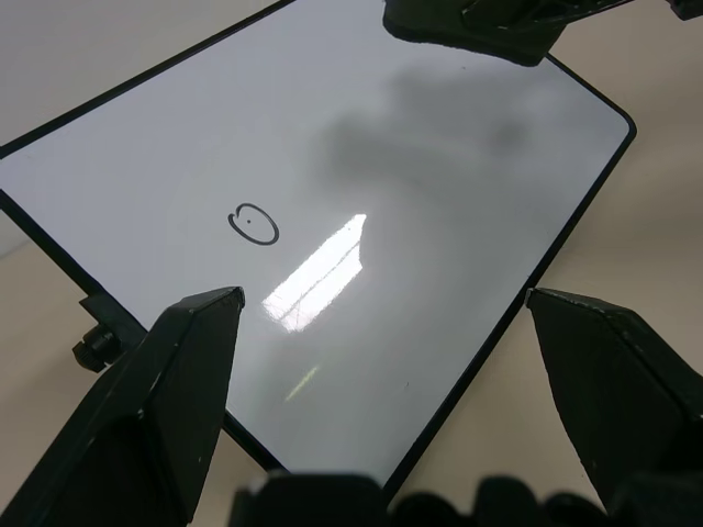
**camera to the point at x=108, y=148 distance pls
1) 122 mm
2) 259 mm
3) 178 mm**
3

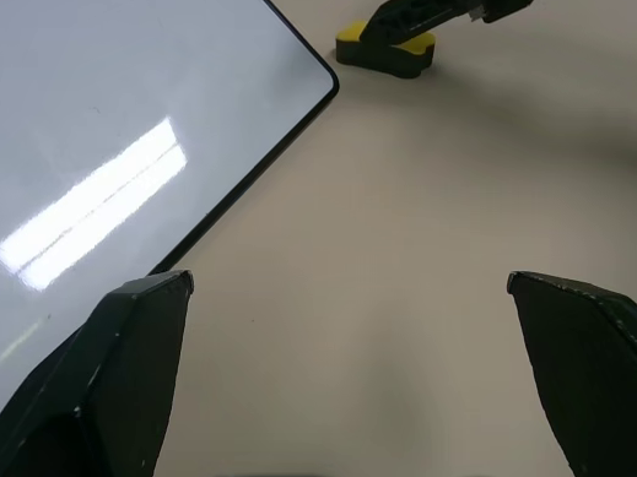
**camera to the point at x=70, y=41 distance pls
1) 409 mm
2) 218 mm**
2

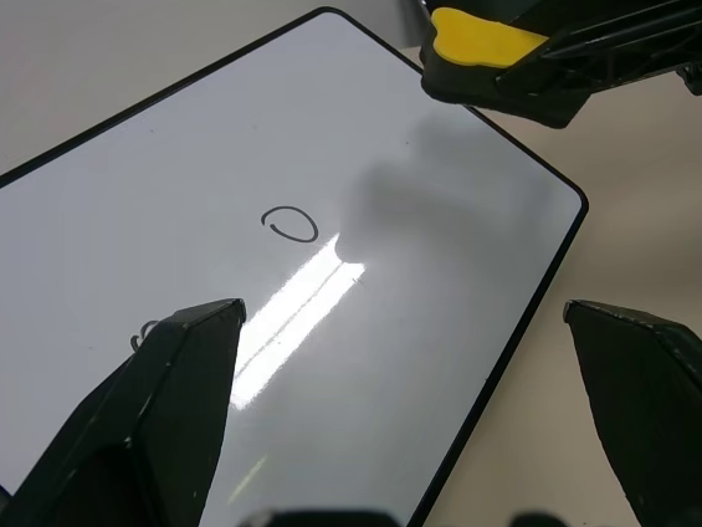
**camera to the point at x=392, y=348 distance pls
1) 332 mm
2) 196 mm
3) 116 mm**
2

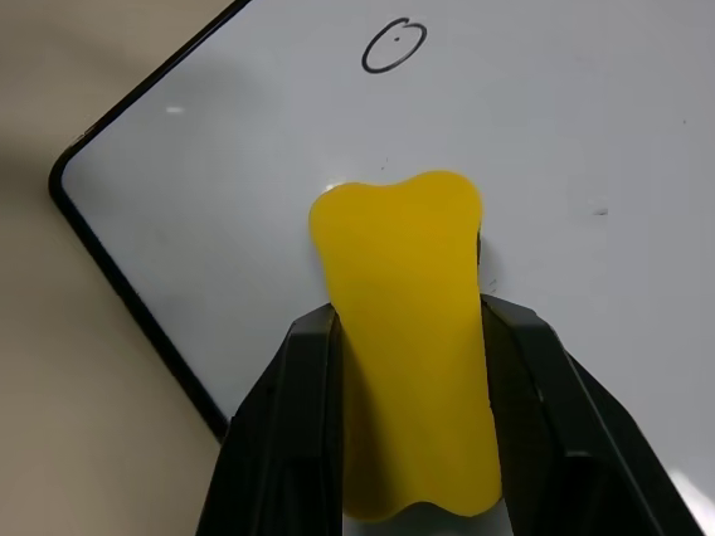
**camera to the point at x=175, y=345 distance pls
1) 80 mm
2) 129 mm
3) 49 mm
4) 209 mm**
2

